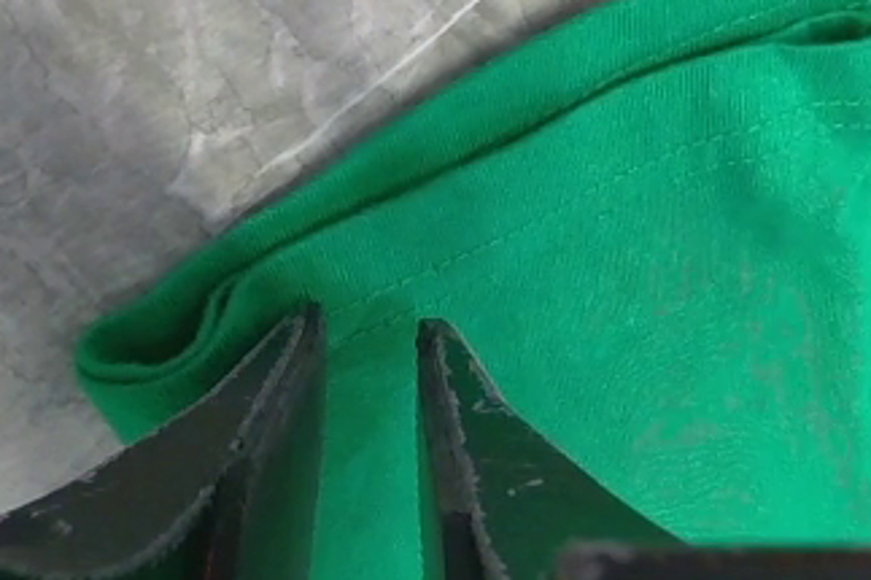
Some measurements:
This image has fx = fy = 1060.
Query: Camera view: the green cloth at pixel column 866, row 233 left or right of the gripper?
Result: With the gripper as reference, the green cloth at pixel column 866, row 233 sits to the right.
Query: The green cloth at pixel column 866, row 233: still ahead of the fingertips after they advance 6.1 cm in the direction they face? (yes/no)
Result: No
